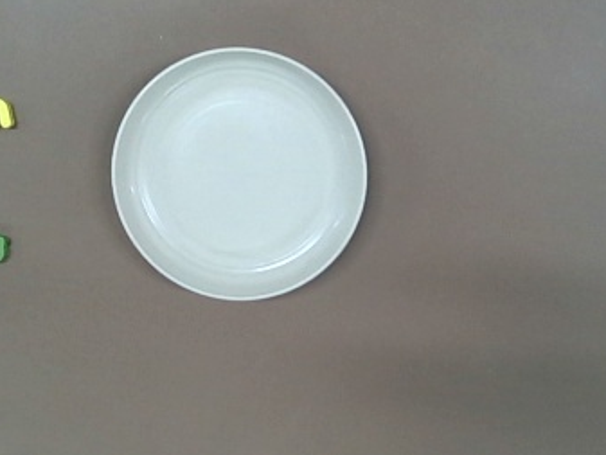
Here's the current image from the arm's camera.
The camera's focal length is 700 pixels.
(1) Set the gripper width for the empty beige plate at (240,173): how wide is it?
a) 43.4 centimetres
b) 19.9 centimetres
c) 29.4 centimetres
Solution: b
